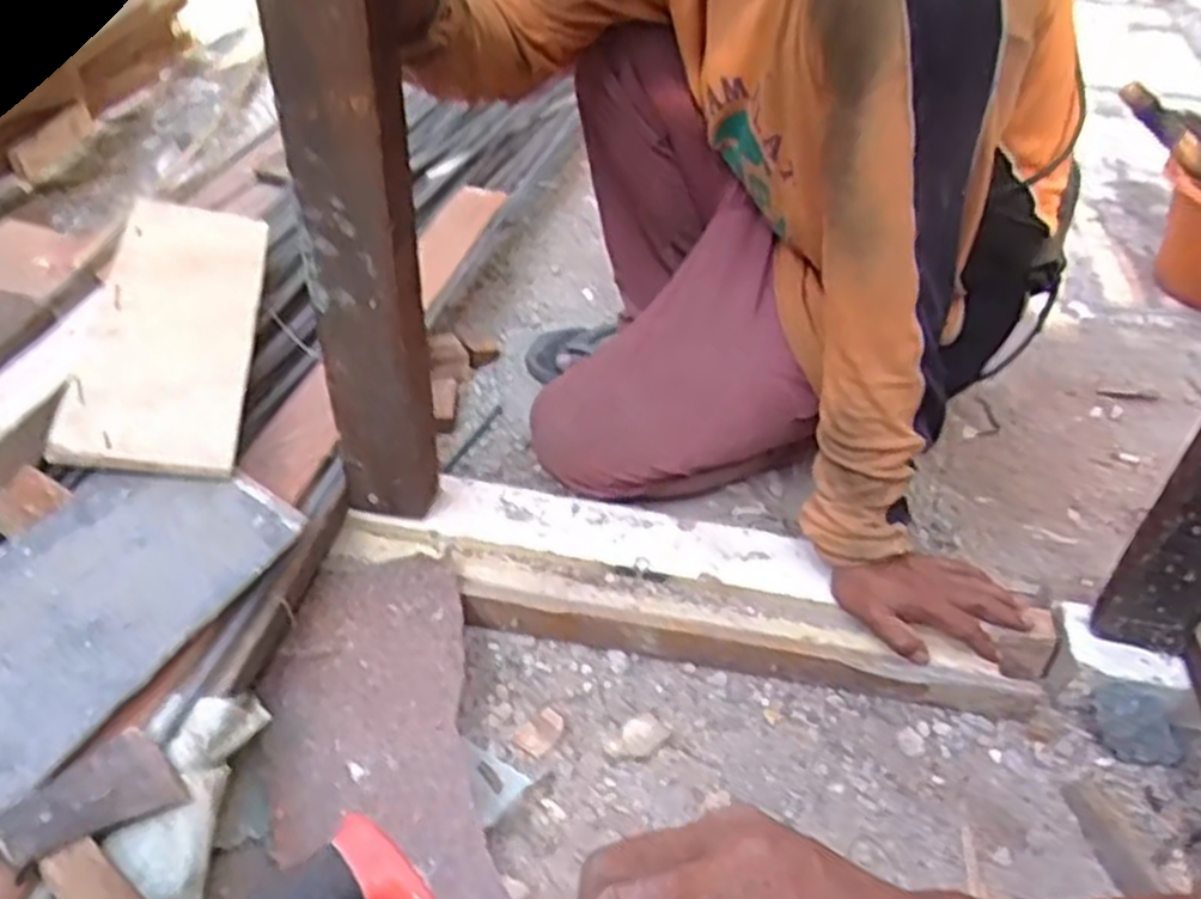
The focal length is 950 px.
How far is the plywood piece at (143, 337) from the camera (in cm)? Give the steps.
Edge pixels: (180, 204), (138, 471)
True size ≈ 25.0 cm
Size in the image = √((180 − 138)² + (471 − 204)²) = 270 px
Distance from the camera = focal length × true size ÷ size in the image = 950 × 25.0 ÷ 270 = 88.0 cm
